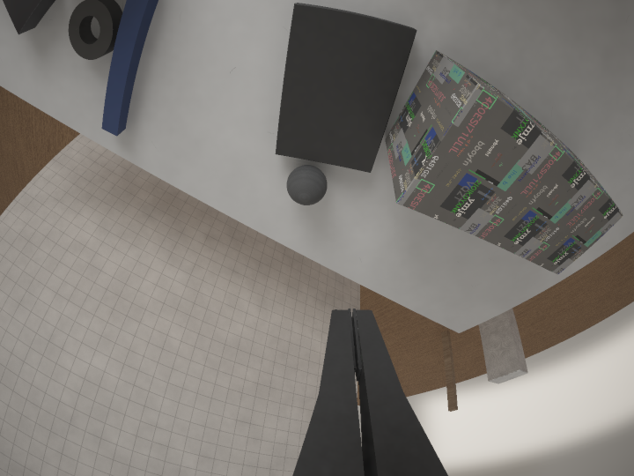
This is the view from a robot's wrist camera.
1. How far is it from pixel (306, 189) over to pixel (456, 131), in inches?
6.2
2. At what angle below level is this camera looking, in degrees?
43
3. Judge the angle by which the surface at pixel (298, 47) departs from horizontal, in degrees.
0
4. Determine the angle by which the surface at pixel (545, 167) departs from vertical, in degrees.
90
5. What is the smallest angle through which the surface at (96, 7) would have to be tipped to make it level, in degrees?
0
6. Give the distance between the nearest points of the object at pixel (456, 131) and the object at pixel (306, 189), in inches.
2.8
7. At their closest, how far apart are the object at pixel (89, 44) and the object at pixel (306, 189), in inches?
9.4
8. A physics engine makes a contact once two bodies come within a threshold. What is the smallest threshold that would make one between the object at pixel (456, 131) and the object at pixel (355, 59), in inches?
0.3
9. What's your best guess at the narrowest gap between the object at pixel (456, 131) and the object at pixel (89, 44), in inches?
11.5
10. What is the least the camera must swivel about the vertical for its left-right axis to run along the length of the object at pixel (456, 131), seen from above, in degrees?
20
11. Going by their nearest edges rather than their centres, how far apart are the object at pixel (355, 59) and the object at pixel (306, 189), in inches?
0.3
